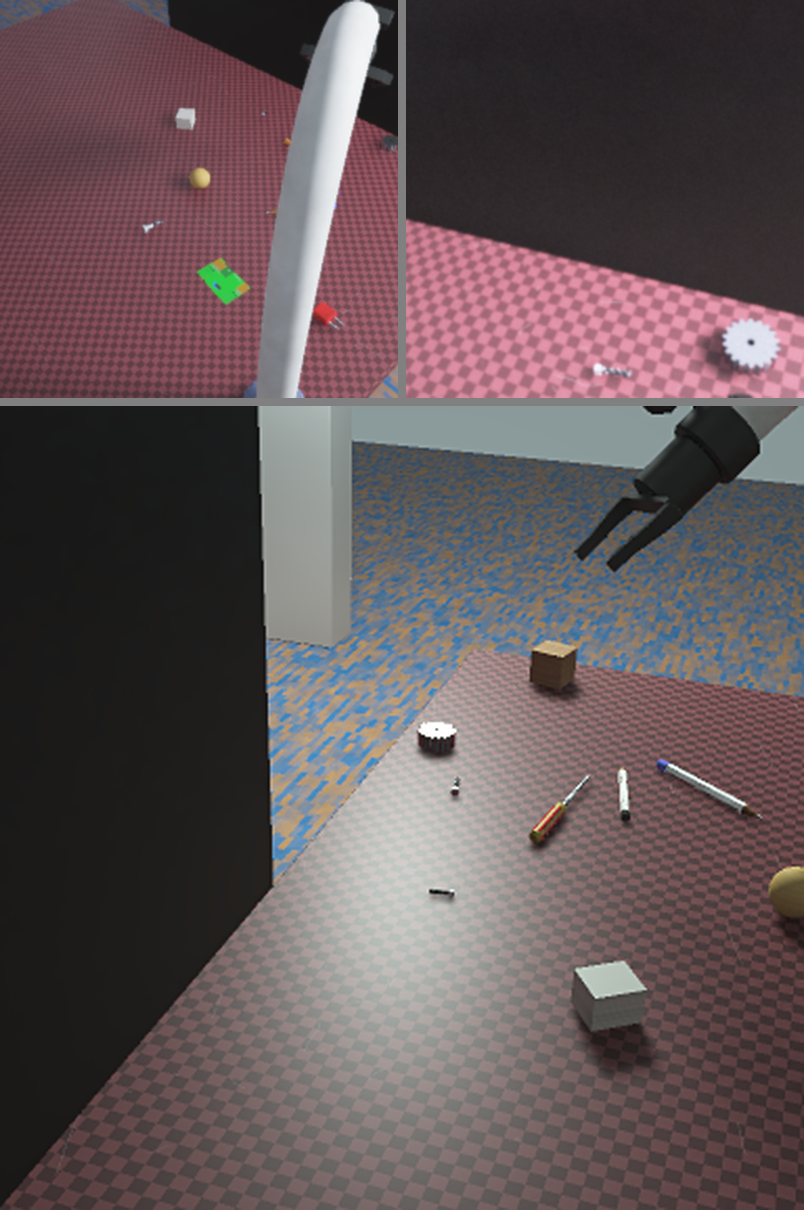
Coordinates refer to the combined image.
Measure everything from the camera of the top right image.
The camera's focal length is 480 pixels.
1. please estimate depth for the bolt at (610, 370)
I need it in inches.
14.5 in
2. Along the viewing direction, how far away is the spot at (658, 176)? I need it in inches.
30.8 in
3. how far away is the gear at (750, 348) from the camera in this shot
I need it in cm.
35.7 cm
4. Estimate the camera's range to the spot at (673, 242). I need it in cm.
89.1 cm
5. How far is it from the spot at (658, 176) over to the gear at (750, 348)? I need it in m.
0.450 m
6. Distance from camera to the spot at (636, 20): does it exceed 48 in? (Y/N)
N
